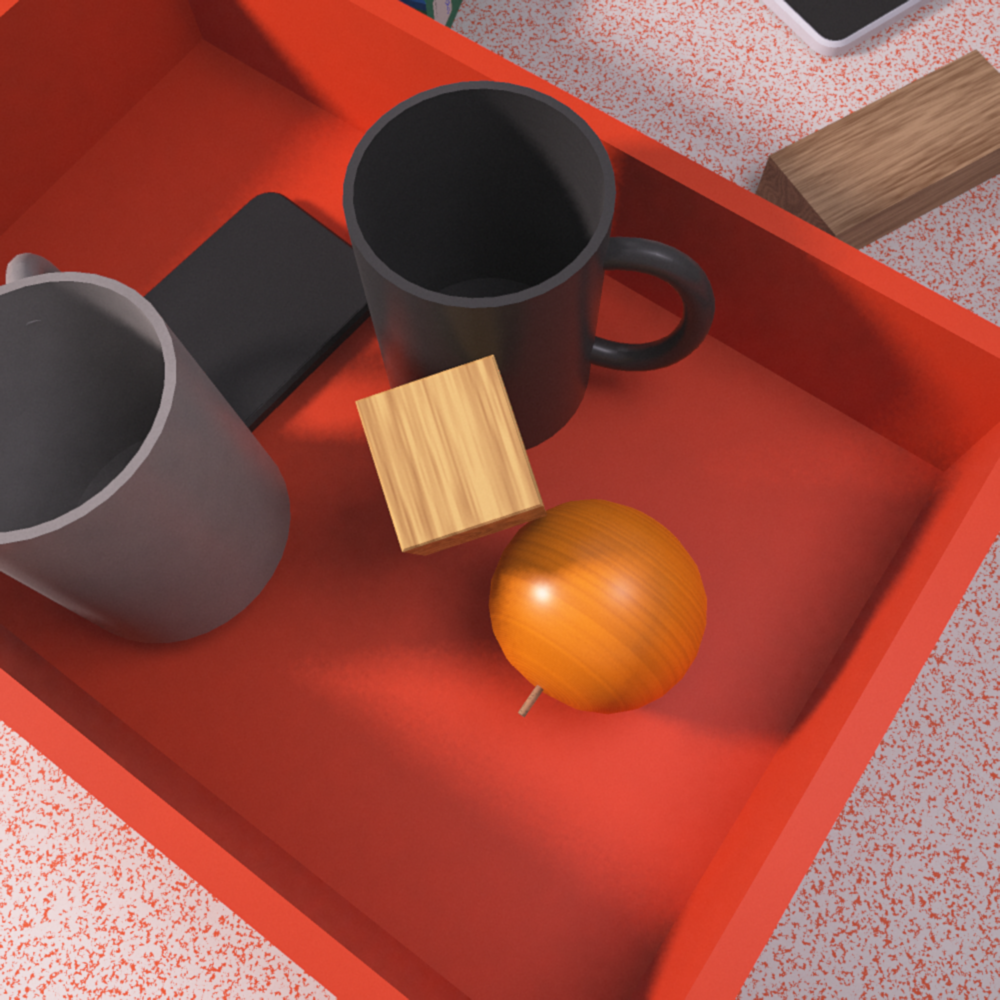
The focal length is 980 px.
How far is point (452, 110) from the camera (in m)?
0.298
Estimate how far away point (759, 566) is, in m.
0.348
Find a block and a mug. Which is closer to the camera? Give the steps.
Block: at (893, 155), depth ≈ 38.1 cm
Mug: at (85, 428), depth ≈ 33.3 cm
Comparison: 33.3 < 38.1
Answer: mug
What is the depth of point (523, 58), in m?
0.432
